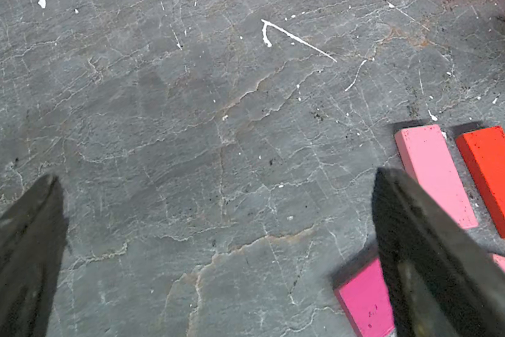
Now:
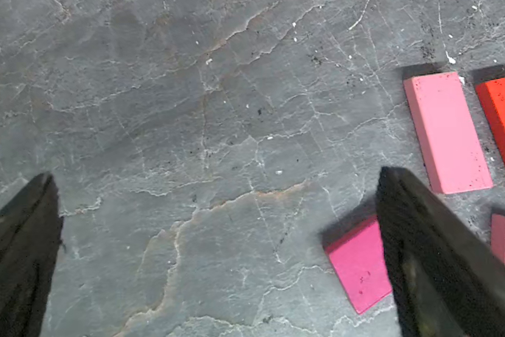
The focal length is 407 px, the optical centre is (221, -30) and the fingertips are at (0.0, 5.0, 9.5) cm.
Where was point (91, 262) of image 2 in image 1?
[117, 307]
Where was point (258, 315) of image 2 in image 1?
out of view
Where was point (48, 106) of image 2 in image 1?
[80, 157]
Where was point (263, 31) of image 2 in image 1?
[271, 92]
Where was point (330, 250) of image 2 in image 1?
[339, 289]
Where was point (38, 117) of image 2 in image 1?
[70, 167]
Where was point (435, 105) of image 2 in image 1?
[423, 154]
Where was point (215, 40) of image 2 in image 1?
[230, 99]
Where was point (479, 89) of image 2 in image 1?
[458, 141]
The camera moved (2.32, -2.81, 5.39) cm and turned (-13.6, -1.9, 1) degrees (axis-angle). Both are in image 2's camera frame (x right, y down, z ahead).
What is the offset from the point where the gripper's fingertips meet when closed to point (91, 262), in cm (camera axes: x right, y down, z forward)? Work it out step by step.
Match in image 1: (117, 307)
Lens distortion: small
Without the rotation = (117, 307) rotated by (13.6, 1.9, -1) degrees = (149, 168)
Parallax in y = 168 - 262 = -94 px
Pixels from centre = 168 - (-30) = 198 px
Depth = (focal length * move down - pixels from centre * move ahead) / parallax = (407 * (-2.81) - 198 * 5.39) / (-94) = (-1143.67 - 1067.22) / (-94) = -2210.89 / (-94) = 23.5 cm
Right of the camera: about -7.5 cm
Down from the camera: about 15.8 cm
From the fingertips = (right, down, depth) - fingertips = (-7.5, 15.8, 23.5) - (0.0, 5.0, 9.5) = (-7.5, 10.8, 14.0) cm
Would the fingertips close on that exact spot? no
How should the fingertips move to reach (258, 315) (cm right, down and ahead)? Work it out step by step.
Match in image 1: out of view, so can't triangulate
Estimated depth: about 22.0 cm
Right of the camera: about 2.0 cm
Down from the camera: about 17.5 cm
From the fingertips = (right, down, depth) - fingertips = (2.0, 17.5, 22.0) - (0.0, 5.0, 9.5) = (2.0, 12.5, 12.5) cm
Would the fingertips close on that exact spot? no
